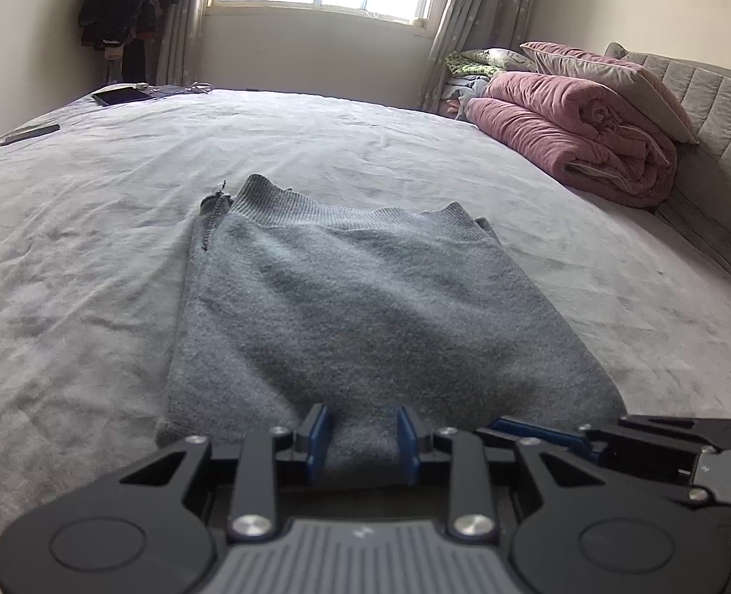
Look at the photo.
<question>For this image, is point (588, 509) less than 8.3 cm away from the camera?</question>
<answer>Yes.</answer>
<question>For this image, is point (494, 215) less than 40 cm away from the camera?</question>
<answer>No.</answer>
<question>For this image, is point (248, 396) less than 37 cm away from the camera?</question>
<answer>Yes.</answer>
<question>For this image, is point (398, 0) less than 400 cm away from the camera?</question>
<answer>Yes.</answer>
